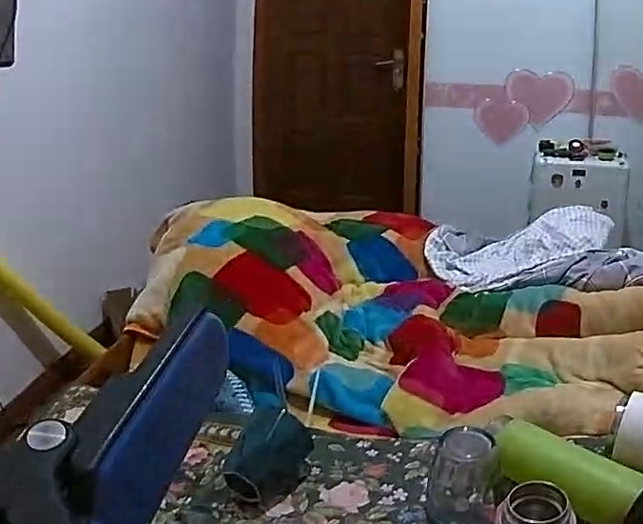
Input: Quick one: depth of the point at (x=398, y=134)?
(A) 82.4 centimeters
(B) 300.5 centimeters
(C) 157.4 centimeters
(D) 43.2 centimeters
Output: (B) 300.5 centimeters
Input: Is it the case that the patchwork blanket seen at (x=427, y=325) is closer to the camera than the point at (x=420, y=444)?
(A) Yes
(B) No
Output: (B) No
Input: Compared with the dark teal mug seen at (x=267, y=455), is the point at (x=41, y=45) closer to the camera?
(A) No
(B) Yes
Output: (A) No
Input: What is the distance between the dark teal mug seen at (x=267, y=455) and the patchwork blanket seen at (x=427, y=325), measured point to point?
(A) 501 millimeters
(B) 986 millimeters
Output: (A) 501 millimeters
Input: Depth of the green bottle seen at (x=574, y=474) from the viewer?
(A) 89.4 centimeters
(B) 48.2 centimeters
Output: (B) 48.2 centimeters
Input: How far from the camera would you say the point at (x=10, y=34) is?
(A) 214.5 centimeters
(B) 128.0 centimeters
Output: (B) 128.0 centimeters
